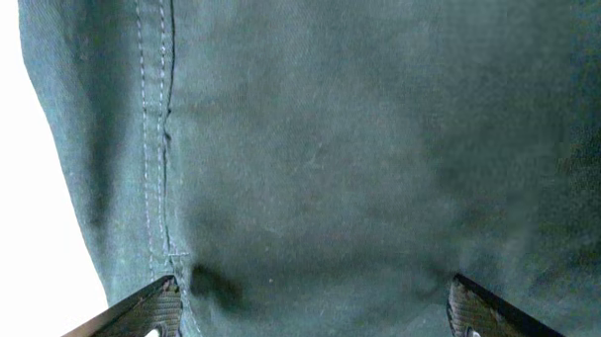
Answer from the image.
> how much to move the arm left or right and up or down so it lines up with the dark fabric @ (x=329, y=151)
right 4mm, then up 36mm
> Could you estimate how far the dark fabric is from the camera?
98mm
